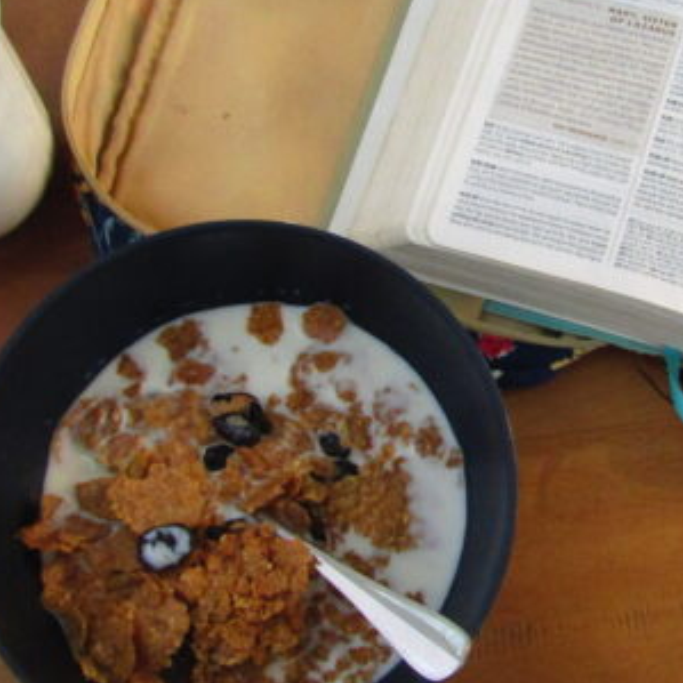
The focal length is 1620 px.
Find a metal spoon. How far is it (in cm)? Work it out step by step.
Location: (366, 597)
Opposite edges: (154, 528), (469, 652)
Span in the image = sqrt((469 - 154)**2 + (652 - 528)**2) = 339 px
Actual span ~ 10.3 cm
Depth = focal length * actual span / span in the image = 1620 * 10.3 / 339 = 49.2 cm
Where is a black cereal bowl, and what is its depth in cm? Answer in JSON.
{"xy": [97, 341], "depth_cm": 52.8}
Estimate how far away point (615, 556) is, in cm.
56.8
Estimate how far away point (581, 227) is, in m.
0.542
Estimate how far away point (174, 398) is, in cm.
53.9
